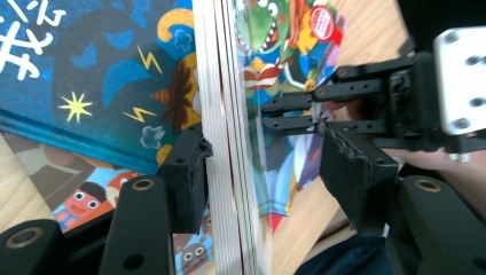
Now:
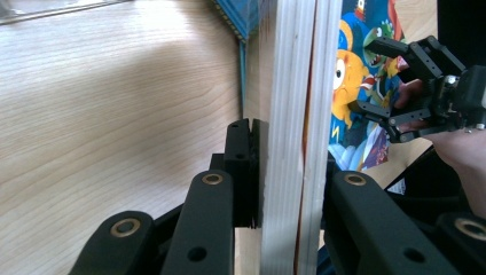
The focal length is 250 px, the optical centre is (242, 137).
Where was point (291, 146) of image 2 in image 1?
moved
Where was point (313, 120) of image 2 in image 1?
moved
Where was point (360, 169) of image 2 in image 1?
[298, 187]
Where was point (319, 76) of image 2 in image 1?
moved
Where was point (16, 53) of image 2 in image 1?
out of view
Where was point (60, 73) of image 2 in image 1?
out of view
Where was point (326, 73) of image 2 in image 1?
moved
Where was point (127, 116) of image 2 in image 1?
out of view
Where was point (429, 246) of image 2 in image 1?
on the gripper
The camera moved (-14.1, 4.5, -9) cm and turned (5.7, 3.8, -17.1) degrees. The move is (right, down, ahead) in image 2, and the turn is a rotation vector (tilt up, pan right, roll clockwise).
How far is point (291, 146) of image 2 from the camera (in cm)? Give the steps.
Same point in image 1: it moved, so can't triangulate
Estimated depth: about 6.6 cm
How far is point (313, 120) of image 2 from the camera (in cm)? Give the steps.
Same point in image 1: it moved, so can't triangulate
Estimated depth: about 6.6 cm
